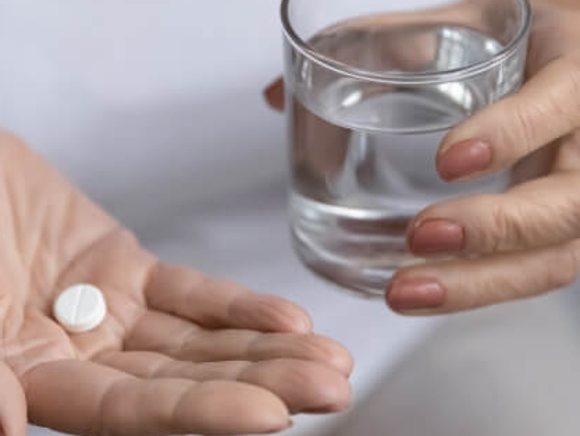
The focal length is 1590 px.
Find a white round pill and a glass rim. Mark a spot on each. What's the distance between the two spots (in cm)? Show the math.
White round pill: at (79, 308), depth: about 45.1 cm
Glass rim: at (411, 75), depth: about 42.1 cm
Difference across the image: about 11.0 cm
Depth difference = 45.1 - 42.1 = 3.0 cm
Straight-line distance = sqrt(difference across the image^2 + depth difference^2) = sqrt(11.0^2 + 3.0^2) = 11.4 cm
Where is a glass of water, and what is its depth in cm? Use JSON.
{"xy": [387, 94], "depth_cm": 44.6}
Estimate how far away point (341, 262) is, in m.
0.49
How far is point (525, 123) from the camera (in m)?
0.43
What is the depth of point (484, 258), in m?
0.46
